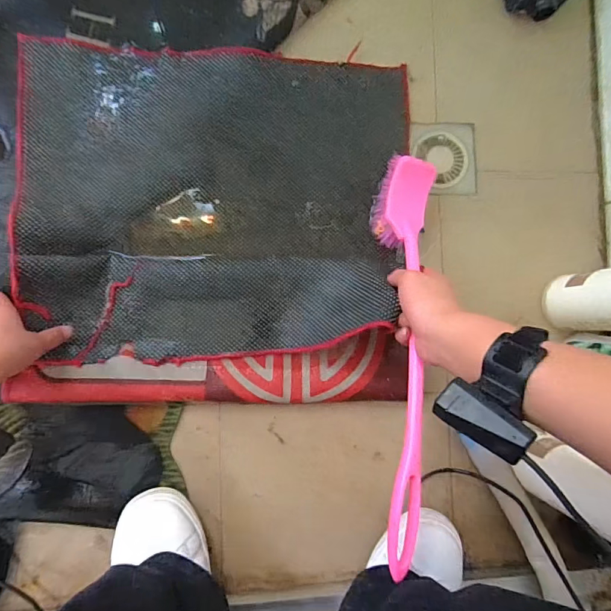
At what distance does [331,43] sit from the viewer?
55.7 cm

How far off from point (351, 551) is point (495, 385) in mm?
346

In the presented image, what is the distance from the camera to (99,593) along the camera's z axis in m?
0.256

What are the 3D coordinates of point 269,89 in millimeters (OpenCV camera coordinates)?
(-47, -282, 538)

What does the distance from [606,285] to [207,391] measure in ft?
1.586

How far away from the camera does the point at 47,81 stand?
0.495 meters

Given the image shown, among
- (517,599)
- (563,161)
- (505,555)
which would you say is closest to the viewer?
(517,599)

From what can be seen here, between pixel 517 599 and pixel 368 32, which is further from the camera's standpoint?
pixel 368 32

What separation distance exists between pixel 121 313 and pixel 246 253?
0.555 feet

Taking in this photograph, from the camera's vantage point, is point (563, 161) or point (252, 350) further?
point (563, 161)

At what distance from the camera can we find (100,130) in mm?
504

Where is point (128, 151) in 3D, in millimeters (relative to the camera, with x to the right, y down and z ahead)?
(-220, -191, 509)

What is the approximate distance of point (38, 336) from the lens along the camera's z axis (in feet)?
1.431

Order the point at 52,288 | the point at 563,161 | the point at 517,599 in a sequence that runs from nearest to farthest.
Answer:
the point at 517,599, the point at 52,288, the point at 563,161

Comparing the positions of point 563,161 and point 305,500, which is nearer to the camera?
point 305,500

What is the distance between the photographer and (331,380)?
52.0 centimetres

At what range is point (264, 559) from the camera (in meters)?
0.518

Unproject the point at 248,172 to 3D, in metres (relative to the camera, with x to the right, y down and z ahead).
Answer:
(-0.074, -0.172, 0.535)

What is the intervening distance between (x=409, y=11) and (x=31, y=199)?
557 millimetres

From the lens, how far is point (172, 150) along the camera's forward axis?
0.516 meters

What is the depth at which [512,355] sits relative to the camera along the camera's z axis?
1.041 ft

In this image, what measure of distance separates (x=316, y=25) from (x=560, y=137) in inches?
14.84

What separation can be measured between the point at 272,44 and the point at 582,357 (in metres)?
0.506
